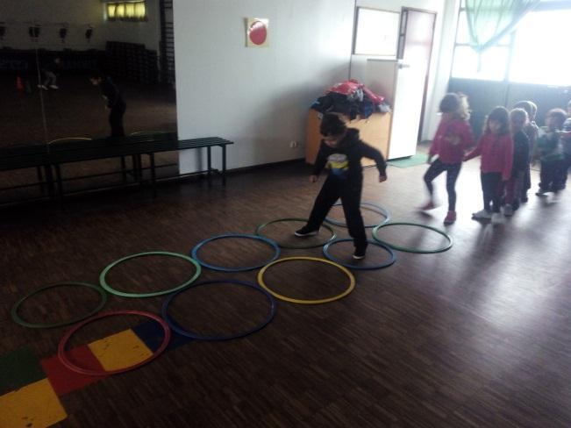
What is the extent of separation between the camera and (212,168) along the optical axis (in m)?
6.76

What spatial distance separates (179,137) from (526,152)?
4.41 metres

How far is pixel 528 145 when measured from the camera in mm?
5551

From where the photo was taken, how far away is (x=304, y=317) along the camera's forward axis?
11.0 ft

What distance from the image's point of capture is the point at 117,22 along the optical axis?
218 inches

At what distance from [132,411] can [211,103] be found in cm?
478

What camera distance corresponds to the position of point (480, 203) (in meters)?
6.05

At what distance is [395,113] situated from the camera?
7773 millimetres

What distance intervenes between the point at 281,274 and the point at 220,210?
1.75 meters

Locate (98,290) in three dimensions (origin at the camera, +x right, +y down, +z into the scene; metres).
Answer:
(-1.45, 0.59, 3.59)

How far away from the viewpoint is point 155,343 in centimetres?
302

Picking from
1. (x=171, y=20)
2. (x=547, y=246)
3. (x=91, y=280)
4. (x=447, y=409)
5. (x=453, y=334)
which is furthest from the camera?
(x=171, y=20)

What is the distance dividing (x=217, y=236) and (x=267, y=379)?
86.1 inches

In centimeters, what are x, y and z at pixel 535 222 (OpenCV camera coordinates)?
(294, 10, 545)

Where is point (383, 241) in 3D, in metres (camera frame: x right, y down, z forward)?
(1.00, 0.28, 4.72)

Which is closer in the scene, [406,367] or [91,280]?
[406,367]

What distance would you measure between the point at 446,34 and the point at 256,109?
185 inches

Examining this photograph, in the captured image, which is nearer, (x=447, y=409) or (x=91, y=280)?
(x=447, y=409)

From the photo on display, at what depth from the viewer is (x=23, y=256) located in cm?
414

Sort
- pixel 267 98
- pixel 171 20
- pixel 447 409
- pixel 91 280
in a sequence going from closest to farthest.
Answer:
1. pixel 447 409
2. pixel 91 280
3. pixel 171 20
4. pixel 267 98

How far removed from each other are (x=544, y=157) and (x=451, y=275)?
11.2 ft

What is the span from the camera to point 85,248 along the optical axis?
436 centimetres

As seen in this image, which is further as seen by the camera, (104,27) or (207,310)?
(104,27)
